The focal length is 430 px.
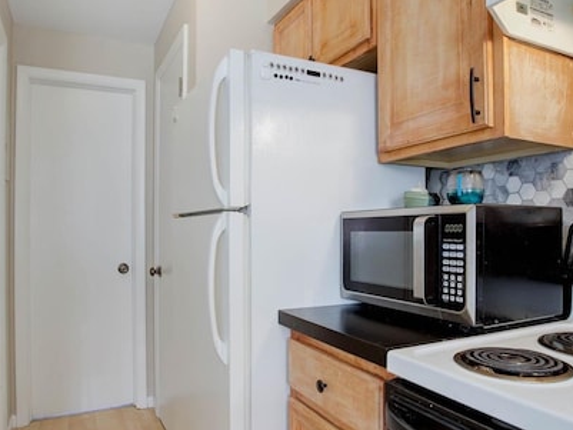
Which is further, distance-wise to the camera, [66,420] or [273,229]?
[66,420]

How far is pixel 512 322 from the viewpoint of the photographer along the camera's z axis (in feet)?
3.60

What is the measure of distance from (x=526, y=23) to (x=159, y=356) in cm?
240

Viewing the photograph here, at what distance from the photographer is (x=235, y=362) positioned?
4.32ft

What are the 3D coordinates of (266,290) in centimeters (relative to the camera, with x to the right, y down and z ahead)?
(-6, 24, 136)

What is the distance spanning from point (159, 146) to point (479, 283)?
2.41 meters

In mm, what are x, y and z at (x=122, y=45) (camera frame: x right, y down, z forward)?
(-1136, -1169, 3019)

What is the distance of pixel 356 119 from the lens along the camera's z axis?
1.54 m

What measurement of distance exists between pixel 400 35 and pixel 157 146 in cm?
199

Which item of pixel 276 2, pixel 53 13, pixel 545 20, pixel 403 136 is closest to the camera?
pixel 545 20

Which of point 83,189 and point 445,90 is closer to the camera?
point 445,90

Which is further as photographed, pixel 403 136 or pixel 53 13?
pixel 53 13

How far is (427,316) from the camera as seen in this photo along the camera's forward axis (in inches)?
46.1

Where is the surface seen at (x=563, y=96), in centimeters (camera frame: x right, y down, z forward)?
(78, -33, 124)

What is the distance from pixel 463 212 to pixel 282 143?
607 millimetres

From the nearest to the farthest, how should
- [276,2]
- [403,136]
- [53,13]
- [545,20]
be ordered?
[545,20]
[403,136]
[276,2]
[53,13]

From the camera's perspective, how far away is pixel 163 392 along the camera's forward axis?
2.42 meters

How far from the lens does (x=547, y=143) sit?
3.95 feet

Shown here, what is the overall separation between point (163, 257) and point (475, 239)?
177 cm

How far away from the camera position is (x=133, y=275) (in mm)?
2962

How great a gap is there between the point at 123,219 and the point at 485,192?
232 cm

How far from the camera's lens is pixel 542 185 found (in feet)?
4.43

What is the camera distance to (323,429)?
1.17m
